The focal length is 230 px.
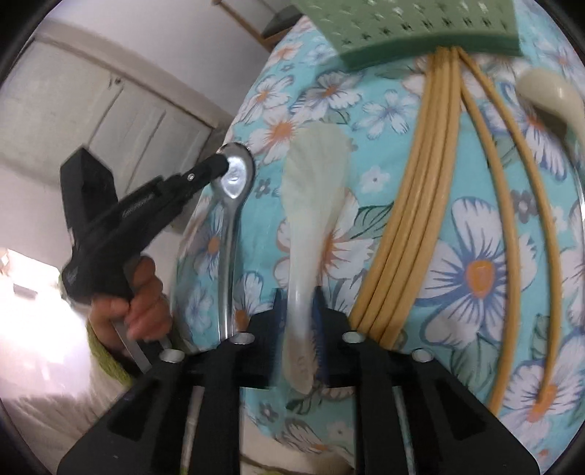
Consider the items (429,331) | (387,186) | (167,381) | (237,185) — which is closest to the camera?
(167,381)

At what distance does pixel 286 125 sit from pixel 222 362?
0.655ft

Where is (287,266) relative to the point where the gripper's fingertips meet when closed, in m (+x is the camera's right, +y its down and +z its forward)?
(-0.010, -0.018, 0.032)

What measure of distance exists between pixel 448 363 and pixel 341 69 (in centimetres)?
25.2

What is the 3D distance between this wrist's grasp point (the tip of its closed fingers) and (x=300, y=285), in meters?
0.012

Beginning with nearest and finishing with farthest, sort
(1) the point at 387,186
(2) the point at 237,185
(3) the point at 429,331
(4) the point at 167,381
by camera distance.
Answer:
(4) the point at 167,381
(3) the point at 429,331
(1) the point at 387,186
(2) the point at 237,185

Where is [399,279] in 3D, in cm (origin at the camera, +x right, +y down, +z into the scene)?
(5.1, 2.0, 10.5)

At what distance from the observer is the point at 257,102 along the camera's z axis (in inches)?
9.33

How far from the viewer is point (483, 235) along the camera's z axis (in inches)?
3.41

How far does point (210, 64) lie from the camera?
3.544 ft

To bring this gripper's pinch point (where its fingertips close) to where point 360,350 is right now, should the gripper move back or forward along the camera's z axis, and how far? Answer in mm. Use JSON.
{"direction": "back", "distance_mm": 57}

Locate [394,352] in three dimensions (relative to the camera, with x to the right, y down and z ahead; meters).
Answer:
(0.038, 0.045, 0.075)

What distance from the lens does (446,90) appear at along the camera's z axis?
4.13 inches

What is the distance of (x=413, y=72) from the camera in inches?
5.02

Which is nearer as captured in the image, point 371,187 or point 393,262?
point 393,262

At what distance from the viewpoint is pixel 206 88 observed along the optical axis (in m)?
1.135

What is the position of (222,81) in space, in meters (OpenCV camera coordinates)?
(-0.528, -1.086, 1.196)

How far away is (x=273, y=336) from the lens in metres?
0.087

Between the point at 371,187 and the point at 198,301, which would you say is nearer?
the point at 371,187

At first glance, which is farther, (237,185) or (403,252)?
(237,185)

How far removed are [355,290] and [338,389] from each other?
0.062 metres

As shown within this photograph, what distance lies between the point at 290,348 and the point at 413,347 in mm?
68

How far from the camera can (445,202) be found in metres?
0.101

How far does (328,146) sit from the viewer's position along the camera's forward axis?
141 millimetres

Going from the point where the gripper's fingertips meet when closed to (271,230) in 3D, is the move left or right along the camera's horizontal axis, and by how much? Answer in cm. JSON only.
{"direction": "left", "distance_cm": 2.3}

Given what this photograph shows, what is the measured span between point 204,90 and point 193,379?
1591mm

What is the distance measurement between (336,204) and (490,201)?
9.4cm
